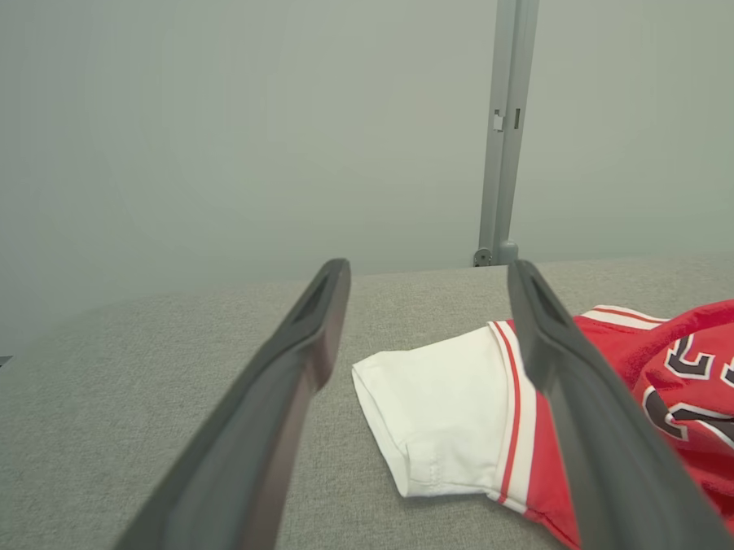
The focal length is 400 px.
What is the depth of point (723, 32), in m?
0.670
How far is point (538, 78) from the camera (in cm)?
66.5
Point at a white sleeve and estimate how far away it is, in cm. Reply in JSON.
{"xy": [432, 390], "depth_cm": 27.5}
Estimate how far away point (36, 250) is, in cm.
64.0
